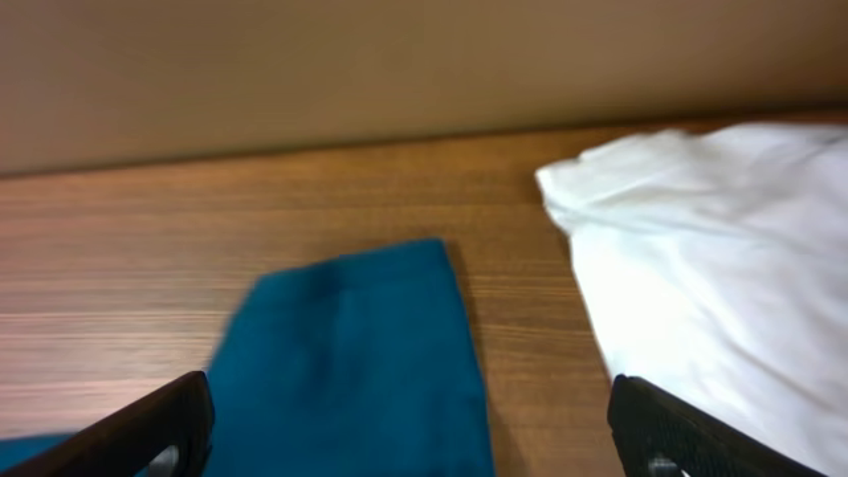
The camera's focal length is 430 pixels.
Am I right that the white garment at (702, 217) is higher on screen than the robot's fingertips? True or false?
True.
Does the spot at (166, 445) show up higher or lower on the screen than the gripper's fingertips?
Lower.
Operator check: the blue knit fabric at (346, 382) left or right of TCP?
left
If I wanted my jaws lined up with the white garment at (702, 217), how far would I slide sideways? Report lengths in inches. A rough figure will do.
right 6
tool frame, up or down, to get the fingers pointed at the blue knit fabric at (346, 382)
down
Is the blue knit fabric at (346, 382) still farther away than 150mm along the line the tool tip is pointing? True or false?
False.
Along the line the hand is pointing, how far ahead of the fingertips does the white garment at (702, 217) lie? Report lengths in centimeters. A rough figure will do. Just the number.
14
